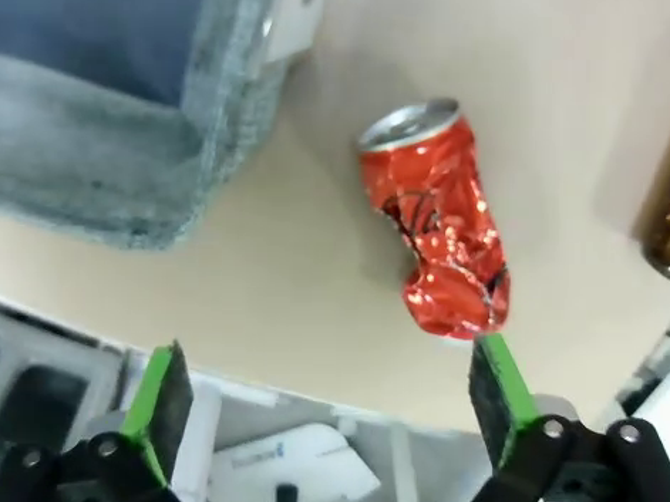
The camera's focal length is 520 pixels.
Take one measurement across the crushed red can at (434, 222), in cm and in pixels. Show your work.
True span ~ 12.4 cm
Opposite edges: (405, 106), (464, 339)
Span in the image = sqrt((464 - 405)**2 + (339 - 106)**2) = 240 px
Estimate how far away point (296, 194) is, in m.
0.270
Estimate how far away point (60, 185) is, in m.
0.213
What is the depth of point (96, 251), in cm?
28.4
